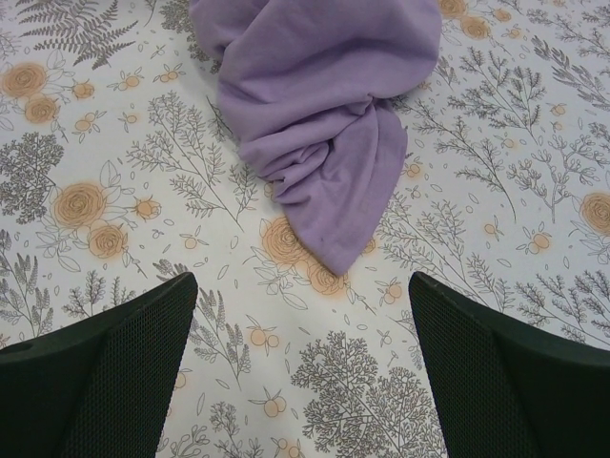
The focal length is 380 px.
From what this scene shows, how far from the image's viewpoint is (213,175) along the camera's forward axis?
0.311m

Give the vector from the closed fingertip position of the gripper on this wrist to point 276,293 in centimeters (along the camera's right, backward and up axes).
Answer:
(-2.0, -12.8, -2.5)

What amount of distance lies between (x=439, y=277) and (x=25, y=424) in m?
0.270

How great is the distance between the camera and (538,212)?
31.0 cm

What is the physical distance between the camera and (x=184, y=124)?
0.327 m

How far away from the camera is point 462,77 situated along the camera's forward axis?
35.9cm

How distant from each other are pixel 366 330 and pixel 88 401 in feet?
0.709

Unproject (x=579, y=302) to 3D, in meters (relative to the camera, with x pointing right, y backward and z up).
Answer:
(0.209, -0.283, -0.053)

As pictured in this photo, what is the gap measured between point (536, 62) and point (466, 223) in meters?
0.202

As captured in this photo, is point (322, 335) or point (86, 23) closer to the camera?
point (322, 335)

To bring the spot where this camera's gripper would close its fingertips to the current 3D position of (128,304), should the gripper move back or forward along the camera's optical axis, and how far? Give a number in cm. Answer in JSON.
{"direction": "back", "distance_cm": 4.2}

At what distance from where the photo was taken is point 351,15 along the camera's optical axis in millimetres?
269

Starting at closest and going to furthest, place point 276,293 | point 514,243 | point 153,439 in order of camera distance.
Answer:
point 153,439 < point 276,293 < point 514,243

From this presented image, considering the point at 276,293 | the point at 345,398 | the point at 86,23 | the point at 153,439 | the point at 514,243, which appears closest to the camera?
the point at 153,439

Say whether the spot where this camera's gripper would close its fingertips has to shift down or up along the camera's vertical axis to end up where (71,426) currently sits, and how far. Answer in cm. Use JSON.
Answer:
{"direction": "down", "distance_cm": 1.8}

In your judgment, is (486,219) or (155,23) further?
(155,23)

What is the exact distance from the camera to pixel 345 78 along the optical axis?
0.926 ft

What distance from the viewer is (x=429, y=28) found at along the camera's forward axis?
30.7cm

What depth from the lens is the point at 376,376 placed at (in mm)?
259

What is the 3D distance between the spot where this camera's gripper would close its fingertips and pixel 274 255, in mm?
140

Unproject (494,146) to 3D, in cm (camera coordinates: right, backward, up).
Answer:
(16.9, -33.2, 7.7)

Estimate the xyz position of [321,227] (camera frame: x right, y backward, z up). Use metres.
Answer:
(0.012, -0.283, 0.004)

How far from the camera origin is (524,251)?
29.6 cm

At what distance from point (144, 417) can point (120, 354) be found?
0.025m

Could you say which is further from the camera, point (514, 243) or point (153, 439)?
point (514, 243)

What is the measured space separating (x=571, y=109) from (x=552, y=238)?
5.52 inches

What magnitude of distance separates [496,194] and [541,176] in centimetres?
4.8
